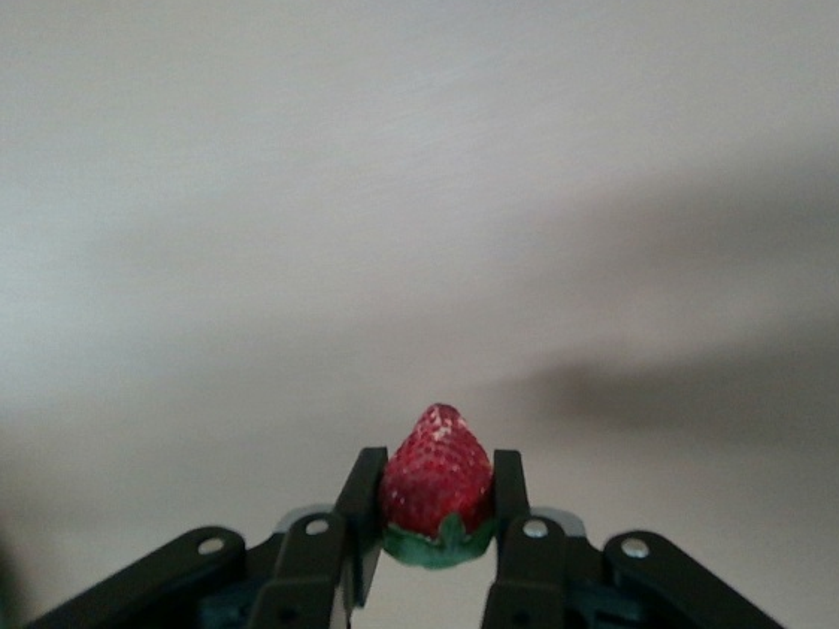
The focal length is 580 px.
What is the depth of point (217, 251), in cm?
25.4
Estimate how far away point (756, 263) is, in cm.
20.3
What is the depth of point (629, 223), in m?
0.210
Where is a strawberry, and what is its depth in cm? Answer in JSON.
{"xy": [436, 480], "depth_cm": 13.7}
